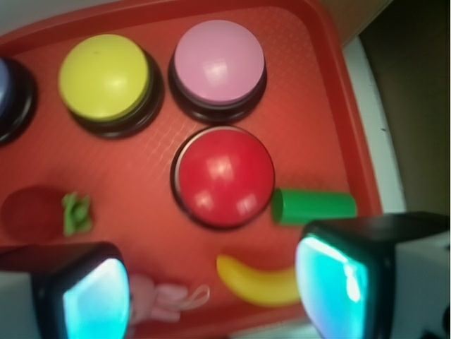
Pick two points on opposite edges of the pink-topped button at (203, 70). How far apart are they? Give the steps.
Real size ≈ 7.4 cm
Edges: (170, 70), (265, 70)
Size in pixels = 265 − 170 = 95 px
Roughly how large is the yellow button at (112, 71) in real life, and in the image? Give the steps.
Real size ≈ 7.0 cm
Edges: (66, 103), (142, 52)
Size in pixels = √((142 − 66)² + (103 − 52)²) = 92 px
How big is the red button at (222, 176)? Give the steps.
Real size ≈ 7.3 cm
Edges: (188, 141), (259, 213)
Size in pixels = √((259 − 188)² + (213 − 141)²) = 101 px
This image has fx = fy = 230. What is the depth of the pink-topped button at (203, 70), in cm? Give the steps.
Distance = focal length × real size ÷ size in pixels = 230 × 7.4 ÷ 95 = 17.9 cm
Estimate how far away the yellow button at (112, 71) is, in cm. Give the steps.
Distance = focal length × real size ÷ size in pixels = 230 × 7.0 ÷ 92 = 17.5 cm
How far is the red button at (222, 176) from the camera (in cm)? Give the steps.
Distance = focal length × real size ÷ size in pixels = 230 × 7.3 ÷ 101 = 16.6 cm
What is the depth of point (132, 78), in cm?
17.1
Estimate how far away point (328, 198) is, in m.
0.18
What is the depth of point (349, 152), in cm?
19.8
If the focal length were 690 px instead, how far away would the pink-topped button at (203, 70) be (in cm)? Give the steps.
Distance = focal length × real size ÷ size in pixels = 690 × 7.4 ÷ 95 = 53.7 cm
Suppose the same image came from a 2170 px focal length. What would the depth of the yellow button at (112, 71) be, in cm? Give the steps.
Distance = focal length × real size ÷ size in pixels = 2170 × 7.0 ÷ 92 = 165.1 cm
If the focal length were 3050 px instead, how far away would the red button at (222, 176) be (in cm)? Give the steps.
Distance = focal length × real size ÷ size in pixels = 3050 × 7.3 ÷ 101 = 220.4 cm
